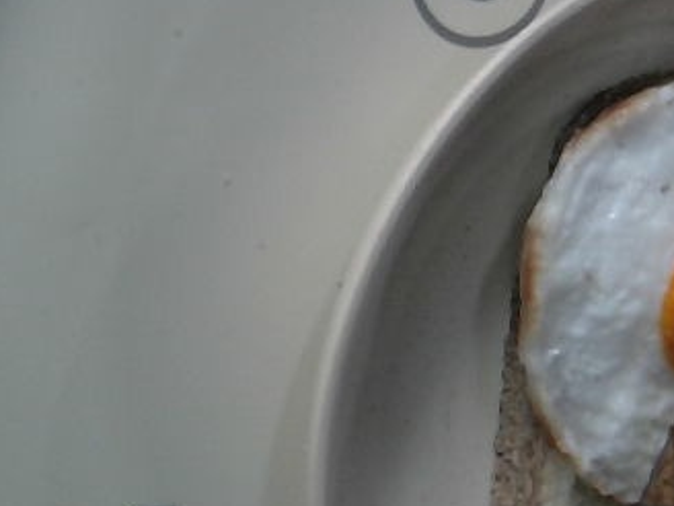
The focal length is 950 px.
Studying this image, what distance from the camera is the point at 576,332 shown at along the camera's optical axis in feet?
0.719

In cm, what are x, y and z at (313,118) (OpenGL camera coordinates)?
(-0.6, 3.2, -22.1)

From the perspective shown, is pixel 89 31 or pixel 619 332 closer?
pixel 89 31

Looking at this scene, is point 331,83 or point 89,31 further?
point 331,83

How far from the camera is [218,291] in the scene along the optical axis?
218mm

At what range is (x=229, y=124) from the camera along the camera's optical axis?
213 millimetres

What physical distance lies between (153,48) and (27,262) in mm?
52

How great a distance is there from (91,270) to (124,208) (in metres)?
0.015

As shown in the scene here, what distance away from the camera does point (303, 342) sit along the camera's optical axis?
22.9 cm

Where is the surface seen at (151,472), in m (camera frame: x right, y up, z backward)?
(-0.042, -0.050, -0.219)

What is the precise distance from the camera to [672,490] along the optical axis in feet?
0.720

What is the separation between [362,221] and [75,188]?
0.069 m

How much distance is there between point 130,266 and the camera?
20.8 cm

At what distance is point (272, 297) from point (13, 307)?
58 millimetres

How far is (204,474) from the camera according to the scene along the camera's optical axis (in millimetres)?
224

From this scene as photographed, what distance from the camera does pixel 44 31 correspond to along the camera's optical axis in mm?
191

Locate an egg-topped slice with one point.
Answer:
(650, 266)
